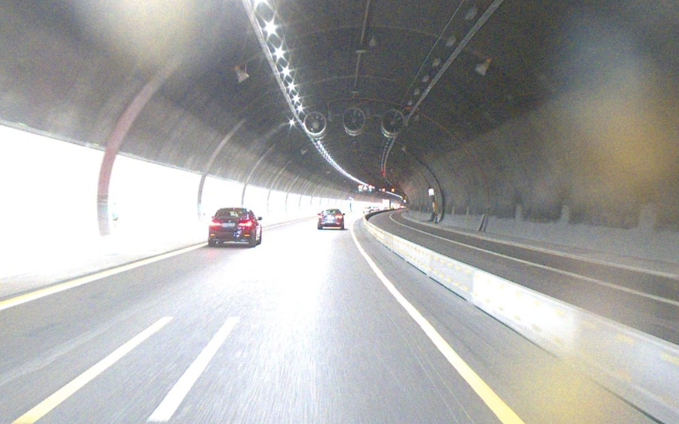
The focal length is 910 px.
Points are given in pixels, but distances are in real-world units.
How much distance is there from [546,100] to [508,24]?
6.09 metres

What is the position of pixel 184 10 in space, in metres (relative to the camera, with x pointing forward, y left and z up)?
(23.97, 4.07, 5.05)

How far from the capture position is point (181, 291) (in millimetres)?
16555

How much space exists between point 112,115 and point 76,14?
7614 millimetres

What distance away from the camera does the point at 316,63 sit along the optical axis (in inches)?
1665

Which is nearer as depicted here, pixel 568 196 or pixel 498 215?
pixel 568 196

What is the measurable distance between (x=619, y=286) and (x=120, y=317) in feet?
35.4

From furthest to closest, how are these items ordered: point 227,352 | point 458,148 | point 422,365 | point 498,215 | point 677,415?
1. point 458,148
2. point 498,215
3. point 227,352
4. point 422,365
5. point 677,415

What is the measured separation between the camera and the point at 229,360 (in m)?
9.15

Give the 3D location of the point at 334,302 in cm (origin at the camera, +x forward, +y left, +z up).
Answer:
(1507, 9, -142)

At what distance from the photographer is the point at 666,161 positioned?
87.1 feet

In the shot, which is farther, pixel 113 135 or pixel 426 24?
pixel 426 24

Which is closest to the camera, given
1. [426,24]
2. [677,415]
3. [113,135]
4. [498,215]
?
[677,415]

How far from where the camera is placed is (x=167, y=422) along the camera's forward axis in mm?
6528

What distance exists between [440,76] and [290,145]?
3456 centimetres

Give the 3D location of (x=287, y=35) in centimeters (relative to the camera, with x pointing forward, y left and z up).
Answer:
(3387, 193, 627)

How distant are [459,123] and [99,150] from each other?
2997cm

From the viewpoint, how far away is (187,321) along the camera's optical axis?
40.3 feet

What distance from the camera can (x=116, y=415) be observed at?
665cm

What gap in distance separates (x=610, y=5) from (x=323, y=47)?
17.4 meters

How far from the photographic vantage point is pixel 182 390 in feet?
25.0

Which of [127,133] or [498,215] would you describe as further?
[498,215]

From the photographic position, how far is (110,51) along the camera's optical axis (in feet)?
72.5
